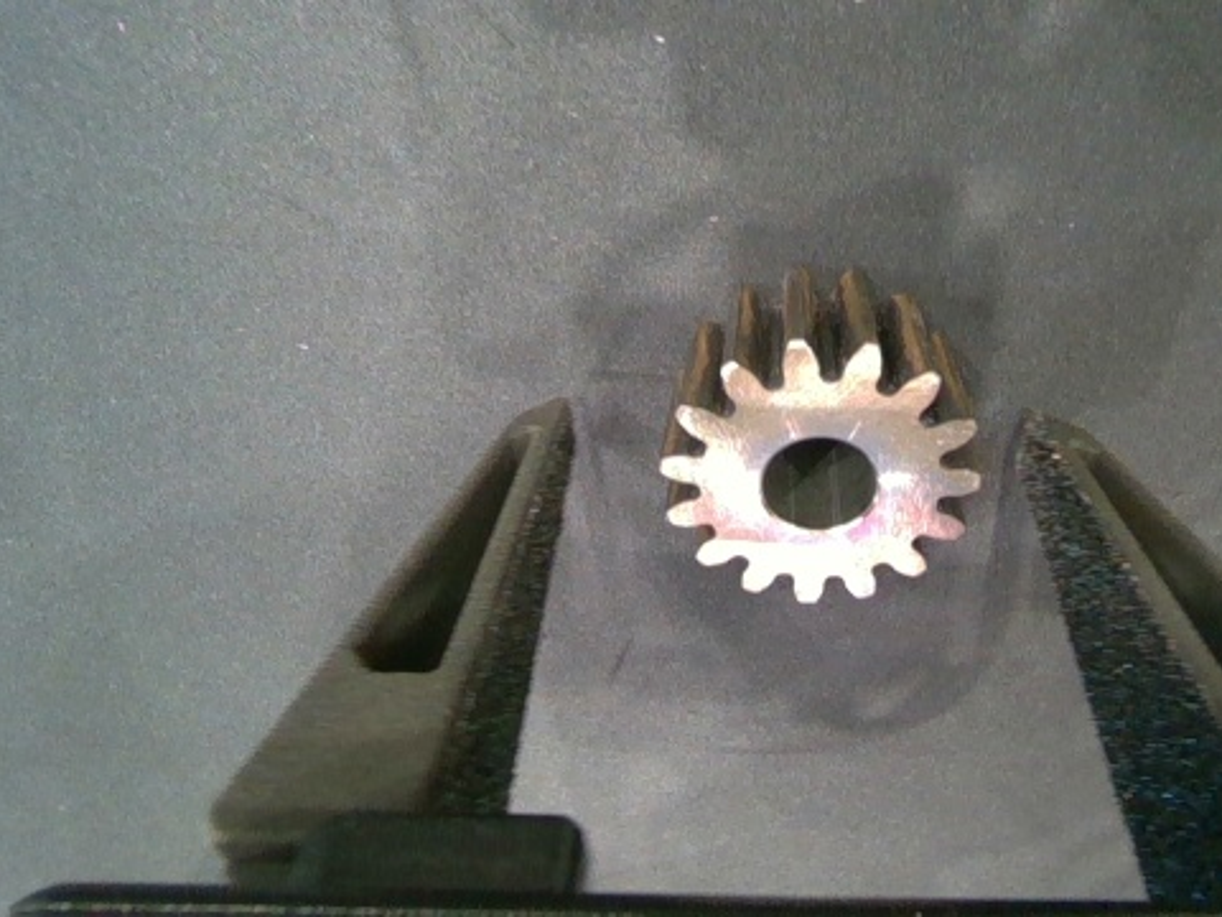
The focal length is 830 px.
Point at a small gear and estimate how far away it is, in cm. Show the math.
Pixel: (849, 398)
Edges: (667, 443), (977, 428)
Size in the image = √((977 - 667)² + (443 - 428)²) = 310 px
Physical size ≈ 3.8 cm
Depth = focal length · physical size / size in the image = 830 · 3.8 / 310 = 10.2 cm
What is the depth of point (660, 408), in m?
0.131
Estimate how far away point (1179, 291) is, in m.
0.117
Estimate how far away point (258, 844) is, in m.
0.063
